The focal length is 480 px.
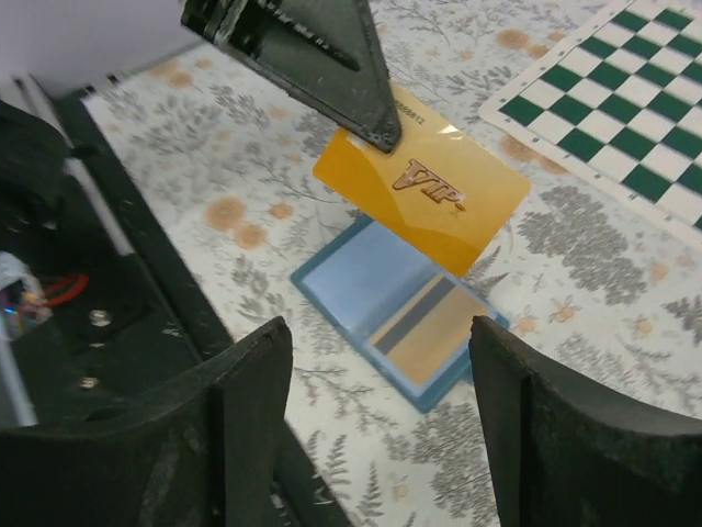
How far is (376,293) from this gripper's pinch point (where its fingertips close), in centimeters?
24.1

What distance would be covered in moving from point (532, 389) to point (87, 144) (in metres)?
0.57

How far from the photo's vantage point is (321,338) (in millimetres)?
389

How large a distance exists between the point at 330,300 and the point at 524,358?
0.29 m

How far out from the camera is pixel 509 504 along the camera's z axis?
0.336ft

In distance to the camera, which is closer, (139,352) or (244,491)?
(244,491)

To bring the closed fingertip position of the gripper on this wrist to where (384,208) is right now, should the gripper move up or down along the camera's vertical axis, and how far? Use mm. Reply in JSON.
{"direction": "up", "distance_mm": 45}

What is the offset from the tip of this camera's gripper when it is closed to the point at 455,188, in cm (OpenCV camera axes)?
(3.7, -5.3, 5.9)

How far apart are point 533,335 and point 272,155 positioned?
1.027ft

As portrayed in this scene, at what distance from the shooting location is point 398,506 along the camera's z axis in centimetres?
31.9

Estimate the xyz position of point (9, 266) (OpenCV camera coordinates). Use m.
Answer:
(-0.315, 0.003, 0.457)

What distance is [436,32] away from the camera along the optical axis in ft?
1.93

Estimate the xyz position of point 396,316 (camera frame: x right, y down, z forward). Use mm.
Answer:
(37, 43, 381)

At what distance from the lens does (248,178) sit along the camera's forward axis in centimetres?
48.8

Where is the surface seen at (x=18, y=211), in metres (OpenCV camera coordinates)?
(-0.231, -0.036, 0.343)

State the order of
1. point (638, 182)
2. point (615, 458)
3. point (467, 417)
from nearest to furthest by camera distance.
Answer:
point (615, 458) → point (467, 417) → point (638, 182)

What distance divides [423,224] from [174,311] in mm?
281

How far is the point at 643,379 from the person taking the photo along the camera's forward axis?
13.53 inches

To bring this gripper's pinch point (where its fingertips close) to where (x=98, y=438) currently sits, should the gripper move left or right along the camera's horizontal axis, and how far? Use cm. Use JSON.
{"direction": "left", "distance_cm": 3.7}

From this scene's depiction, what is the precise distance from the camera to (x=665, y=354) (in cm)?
35.2

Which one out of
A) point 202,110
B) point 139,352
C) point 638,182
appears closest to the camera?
point 139,352

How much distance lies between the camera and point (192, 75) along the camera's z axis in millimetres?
585

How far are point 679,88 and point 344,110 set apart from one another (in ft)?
1.60

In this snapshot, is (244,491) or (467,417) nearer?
(244,491)

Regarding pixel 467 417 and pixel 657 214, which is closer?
pixel 467 417

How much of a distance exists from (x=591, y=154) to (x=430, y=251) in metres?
0.34

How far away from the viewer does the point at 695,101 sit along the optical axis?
485 mm
